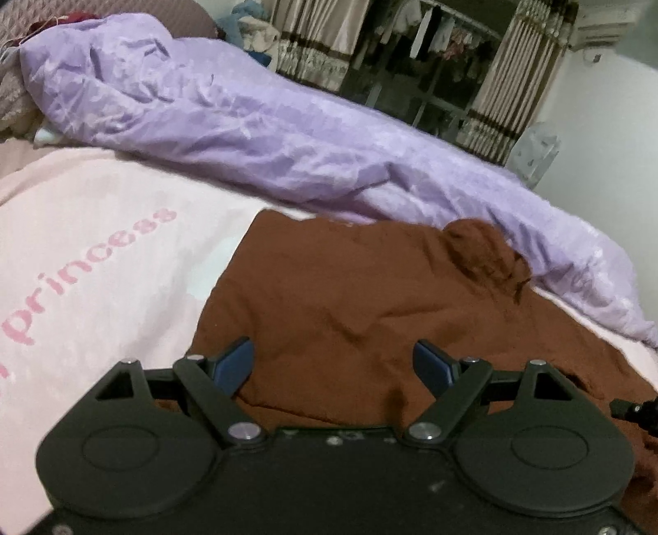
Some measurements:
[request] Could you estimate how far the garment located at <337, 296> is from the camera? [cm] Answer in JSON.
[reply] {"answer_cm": 20.6}
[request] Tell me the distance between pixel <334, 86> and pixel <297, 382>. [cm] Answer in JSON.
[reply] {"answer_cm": 222.3}
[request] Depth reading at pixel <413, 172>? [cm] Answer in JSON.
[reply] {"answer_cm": 43.7}
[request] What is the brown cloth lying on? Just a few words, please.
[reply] a bed with a pale pink sheet
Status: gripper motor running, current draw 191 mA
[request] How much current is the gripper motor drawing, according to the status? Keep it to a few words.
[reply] 191 mA
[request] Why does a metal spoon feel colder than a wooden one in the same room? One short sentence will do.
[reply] Metal conducts heat away from your hand faster than wood does.
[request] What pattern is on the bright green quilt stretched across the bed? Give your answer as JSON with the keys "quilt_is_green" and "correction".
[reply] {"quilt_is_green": false, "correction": "The quilt is light purple with a paler pattern, not bright green."}
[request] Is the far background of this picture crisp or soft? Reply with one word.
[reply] Soft
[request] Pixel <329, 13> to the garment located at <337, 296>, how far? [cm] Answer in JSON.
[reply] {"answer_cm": 224.1}
